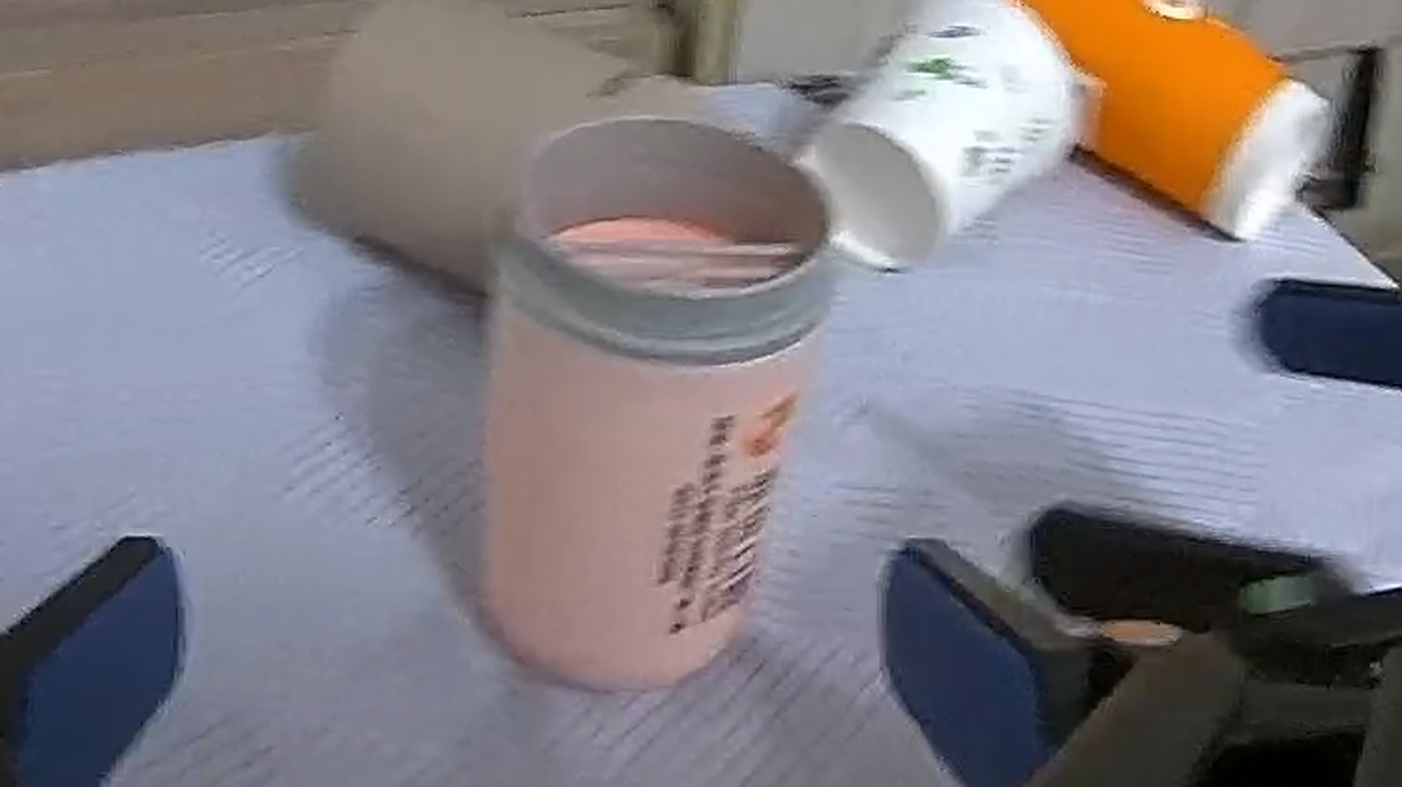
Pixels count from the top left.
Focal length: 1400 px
Input: If the frame were rotated by one half-turn, where would the pink cup near (641, 385) sit relative to the orange cup near (1204, 113), right or left?
Output: right
Input: Would a gripper starting at the right edge of the image have more or less risk of hitting the beige tube than one at the left edge?
Output: less
Input: Suppose scene points in front of the lens get negative z values. Which object's z is the maximum of the two, the beige tube or the pink cup near (641, 385)?
Output: the pink cup
Input: Which side of the pink cup near (641, 385) is the orange cup near (1204, 113) on, left or right?
Output: right
Input: Would the beige tube need a longer hook than the pink cup near (641, 385) to pull it in to the camera?
Output: yes
